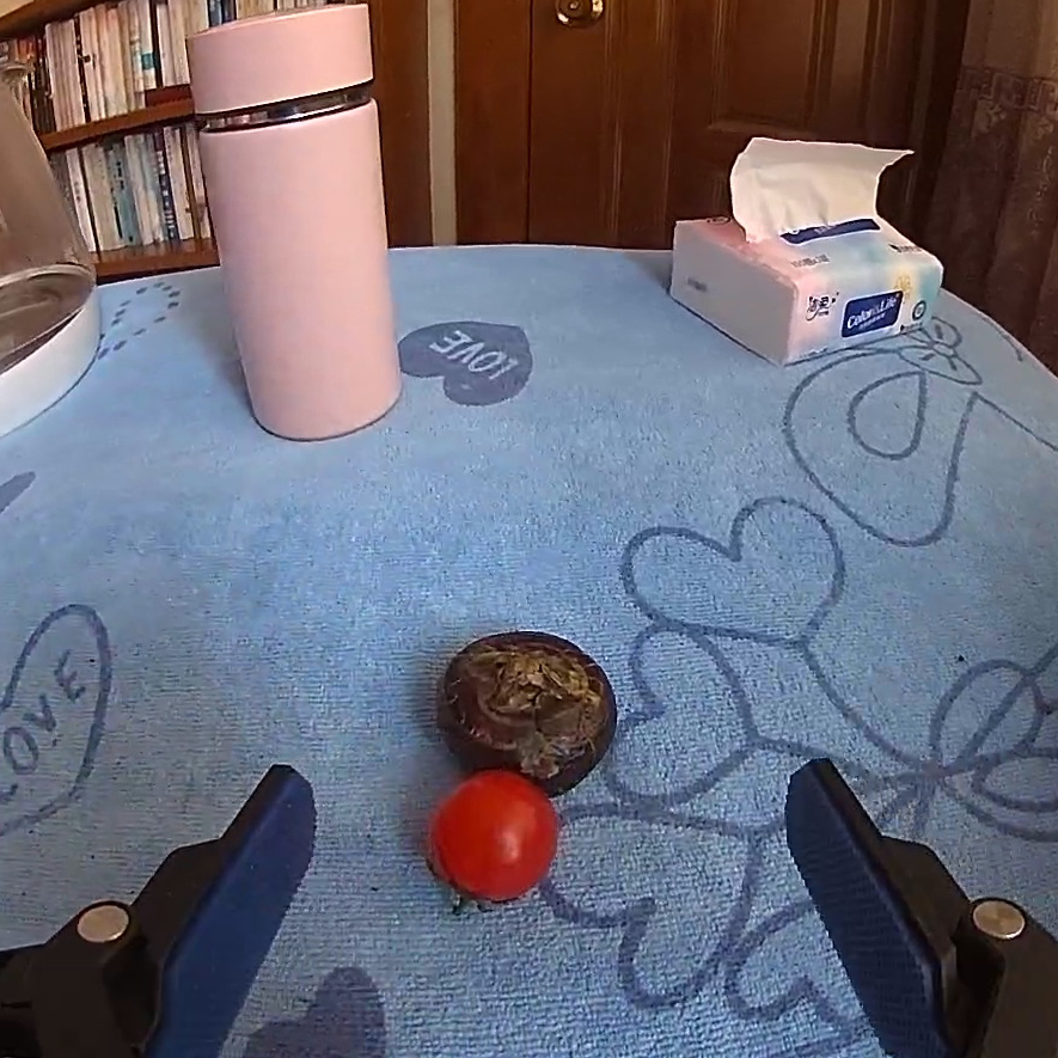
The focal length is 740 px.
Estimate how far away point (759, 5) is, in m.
0.85
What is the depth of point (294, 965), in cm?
13.4
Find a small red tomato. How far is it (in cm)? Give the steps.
Position in the image: (494, 830)
Edges: (447, 799), (543, 875)
Span in pixels = sqrt((543 - 447)^2 + (875 - 799)^2) = 122 px
Actual span ≈ 2.5 cm
Depth = focal length * actual span / span in pixels = 740 * 2.5 / 122 = 15.2 cm
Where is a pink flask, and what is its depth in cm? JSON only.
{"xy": [281, 91], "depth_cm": 18.1}
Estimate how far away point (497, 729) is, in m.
0.16
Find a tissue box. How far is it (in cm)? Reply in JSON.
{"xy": [845, 285], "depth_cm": 30.9}
